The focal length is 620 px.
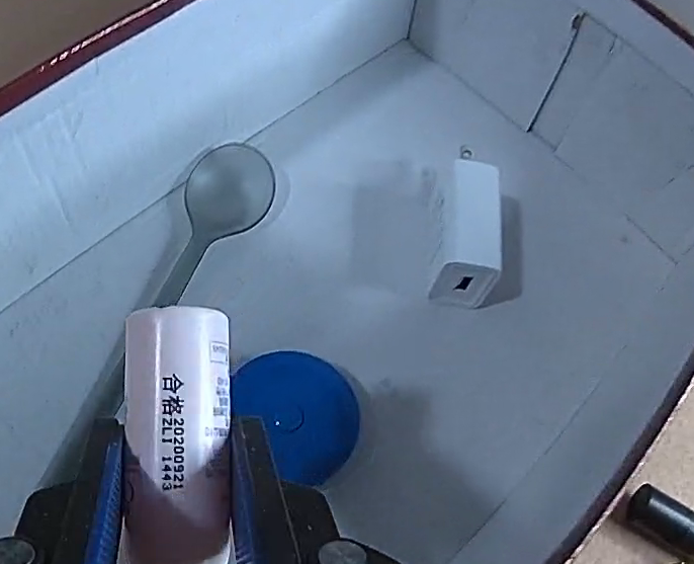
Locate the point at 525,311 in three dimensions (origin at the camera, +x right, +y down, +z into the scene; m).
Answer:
(0.076, 0.012, 0.257)

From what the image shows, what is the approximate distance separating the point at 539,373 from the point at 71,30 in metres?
0.293

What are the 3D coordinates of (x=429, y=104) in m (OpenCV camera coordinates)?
(0.044, -0.086, 0.303)

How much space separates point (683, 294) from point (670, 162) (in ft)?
0.206

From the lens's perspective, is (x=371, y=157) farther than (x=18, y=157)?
Yes

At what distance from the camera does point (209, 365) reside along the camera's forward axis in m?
0.111

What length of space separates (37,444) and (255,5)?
17.9 centimetres

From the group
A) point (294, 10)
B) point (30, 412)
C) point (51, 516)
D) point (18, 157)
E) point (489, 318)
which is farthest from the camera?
point (489, 318)

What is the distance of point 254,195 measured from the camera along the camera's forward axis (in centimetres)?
25.0

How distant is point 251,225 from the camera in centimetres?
24.9

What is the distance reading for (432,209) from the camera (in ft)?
0.895

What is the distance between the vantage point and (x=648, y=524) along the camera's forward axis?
0.701 feet

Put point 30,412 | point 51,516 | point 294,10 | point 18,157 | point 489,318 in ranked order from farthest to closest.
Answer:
point 489,318, point 294,10, point 30,412, point 18,157, point 51,516

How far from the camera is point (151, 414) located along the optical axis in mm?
105

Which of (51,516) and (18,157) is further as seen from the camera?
(18,157)

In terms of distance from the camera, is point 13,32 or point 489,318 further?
point 13,32

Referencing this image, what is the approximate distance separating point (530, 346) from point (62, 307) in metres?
0.189

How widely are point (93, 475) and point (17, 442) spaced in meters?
0.136

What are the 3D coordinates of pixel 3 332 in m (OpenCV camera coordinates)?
(-0.132, 0.021, 0.217)

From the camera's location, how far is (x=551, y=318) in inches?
10.14

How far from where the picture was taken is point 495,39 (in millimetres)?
282

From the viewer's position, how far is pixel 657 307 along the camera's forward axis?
25.7 centimetres

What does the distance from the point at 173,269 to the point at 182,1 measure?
4.16 inches
